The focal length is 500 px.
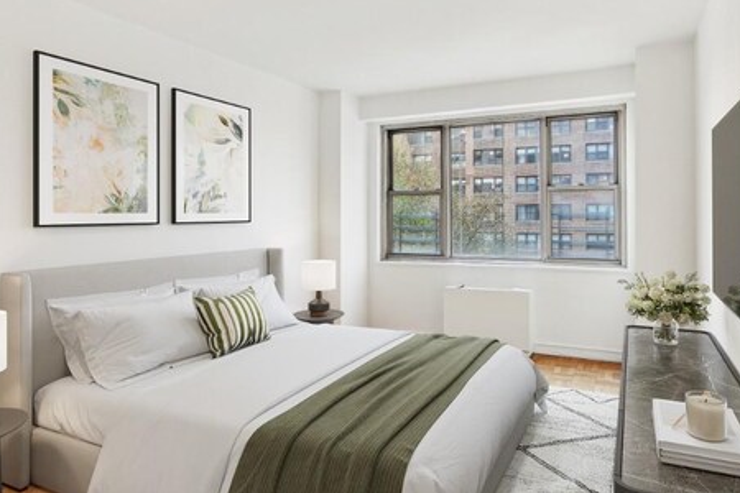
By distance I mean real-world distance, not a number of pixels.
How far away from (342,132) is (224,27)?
1.79m

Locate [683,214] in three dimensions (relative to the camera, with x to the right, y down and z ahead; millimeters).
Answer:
(2336, -238, 3462)

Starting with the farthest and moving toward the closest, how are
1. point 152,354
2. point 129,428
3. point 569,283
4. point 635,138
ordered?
point 569,283 > point 635,138 > point 152,354 > point 129,428

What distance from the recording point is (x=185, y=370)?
2.82m

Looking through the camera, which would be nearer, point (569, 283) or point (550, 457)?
point (550, 457)

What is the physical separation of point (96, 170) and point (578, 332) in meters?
4.00

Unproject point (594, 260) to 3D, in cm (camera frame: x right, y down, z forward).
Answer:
(214, 13, 452)

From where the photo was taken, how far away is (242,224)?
426 centimetres

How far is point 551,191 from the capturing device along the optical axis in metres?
4.68

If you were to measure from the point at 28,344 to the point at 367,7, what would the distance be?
102 inches

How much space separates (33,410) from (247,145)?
91.4 inches

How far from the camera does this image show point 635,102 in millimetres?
3667

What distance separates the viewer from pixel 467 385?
2433 mm

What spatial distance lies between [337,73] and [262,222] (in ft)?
4.88

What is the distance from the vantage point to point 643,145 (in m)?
3.55

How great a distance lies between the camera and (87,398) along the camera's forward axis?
2.55 meters

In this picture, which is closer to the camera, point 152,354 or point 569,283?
point 152,354

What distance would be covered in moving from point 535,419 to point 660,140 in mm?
2244

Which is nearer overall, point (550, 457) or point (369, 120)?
point (550, 457)

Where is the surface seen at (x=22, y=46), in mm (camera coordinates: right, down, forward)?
(-1855, -1084, 2804)

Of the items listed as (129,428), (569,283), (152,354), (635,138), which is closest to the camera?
(129,428)

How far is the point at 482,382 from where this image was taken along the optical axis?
8.11 ft

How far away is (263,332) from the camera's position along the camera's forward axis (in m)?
3.34
